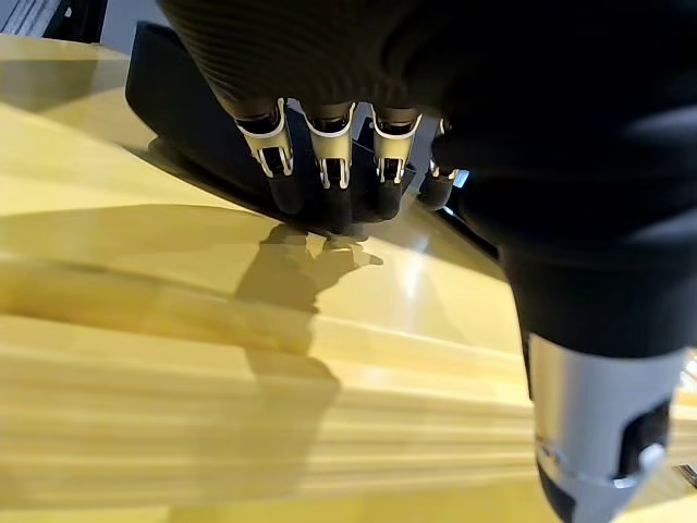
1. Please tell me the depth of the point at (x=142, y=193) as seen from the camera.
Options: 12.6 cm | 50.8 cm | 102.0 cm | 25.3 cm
12.6 cm
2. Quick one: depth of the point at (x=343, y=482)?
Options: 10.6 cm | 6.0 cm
10.6 cm
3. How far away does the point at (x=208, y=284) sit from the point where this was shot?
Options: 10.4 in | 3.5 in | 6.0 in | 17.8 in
3.5 in
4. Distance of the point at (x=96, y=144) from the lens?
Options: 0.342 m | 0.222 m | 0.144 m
0.144 m
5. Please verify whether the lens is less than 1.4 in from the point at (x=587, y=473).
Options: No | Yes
No
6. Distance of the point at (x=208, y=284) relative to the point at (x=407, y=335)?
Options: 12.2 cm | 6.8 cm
6.8 cm
